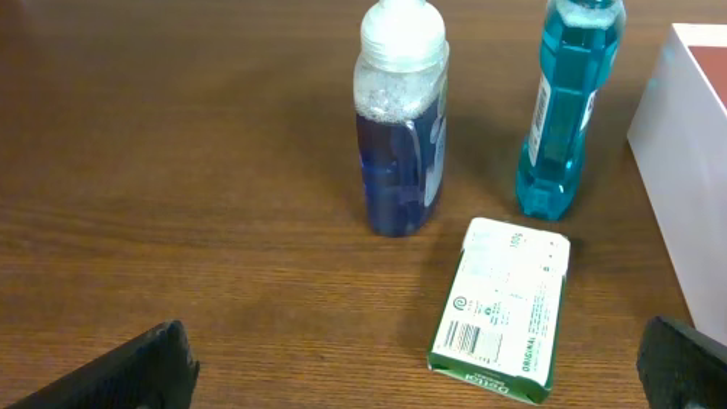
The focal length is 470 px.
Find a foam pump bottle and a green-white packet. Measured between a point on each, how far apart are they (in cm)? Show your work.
Foam pump bottle: pixel (401, 105), depth ~ 22.9 cm
Green-white packet: pixel (503, 303), depth ~ 23.5 cm
Gap in the image plane ~ 11.0 cm
Depth gap = 23.5 - 22.9 = 0.6 cm
Total distance = sqrt(gap in the image plane**2 + depth gap**2) = sqrt(11.0**2 + 0.6**2) = 11.0 cm
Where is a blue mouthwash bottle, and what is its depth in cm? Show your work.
Pixel: (572, 89)
Opposite edges: (540, 57), (611, 71)
Size in the image = sqrt((611 - 540)**2 + (71 - 57)**2) = 72 px
True size ~ 3.5 cm
Depth = focal length * true size / size in the image = 470 * 3.5 / 72 = 22.8 cm
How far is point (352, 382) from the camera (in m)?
0.231
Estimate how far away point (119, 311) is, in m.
0.258
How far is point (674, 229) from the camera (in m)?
0.278
